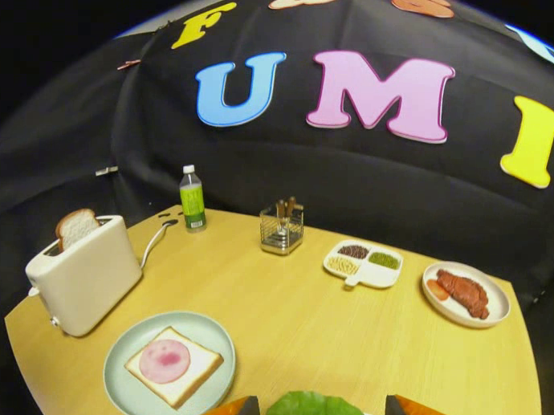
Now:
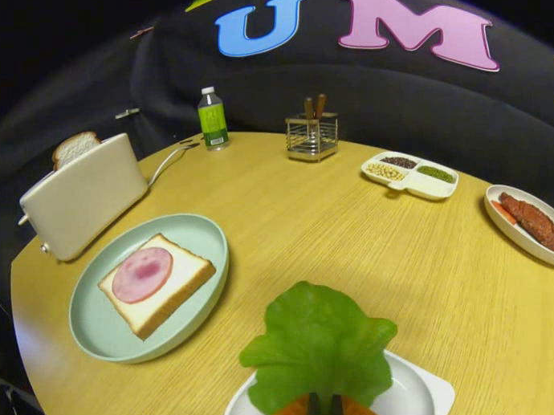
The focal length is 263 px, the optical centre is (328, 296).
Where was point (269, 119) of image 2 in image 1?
[241, 199]
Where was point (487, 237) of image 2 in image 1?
[423, 314]
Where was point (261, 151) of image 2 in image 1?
[238, 239]
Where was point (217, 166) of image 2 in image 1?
[202, 254]
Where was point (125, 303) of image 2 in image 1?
[156, 383]
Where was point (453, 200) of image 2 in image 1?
[396, 286]
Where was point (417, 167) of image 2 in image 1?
[368, 255]
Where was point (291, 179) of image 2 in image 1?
[267, 275]
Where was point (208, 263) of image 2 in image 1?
[218, 356]
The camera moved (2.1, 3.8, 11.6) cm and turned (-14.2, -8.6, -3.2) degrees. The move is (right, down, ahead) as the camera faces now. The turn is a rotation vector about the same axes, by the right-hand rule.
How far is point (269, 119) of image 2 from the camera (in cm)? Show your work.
In image 1: (241, 199)
Lens distortion: too large to triangulate
Depth by eye: about 56.4 cm
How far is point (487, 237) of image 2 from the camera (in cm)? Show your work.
In image 1: (423, 314)
Lens distortion: too large to triangulate
Depth by eye: about 30.5 cm
